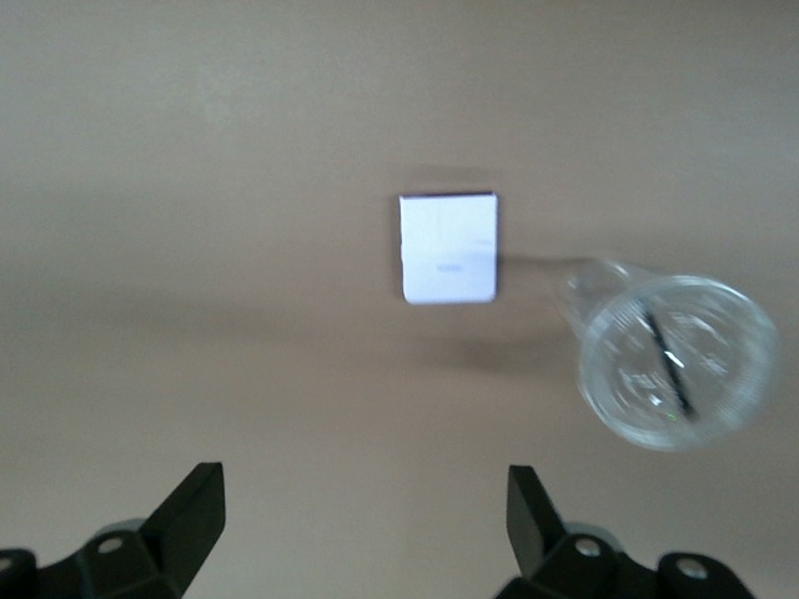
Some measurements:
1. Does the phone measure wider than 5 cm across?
Yes
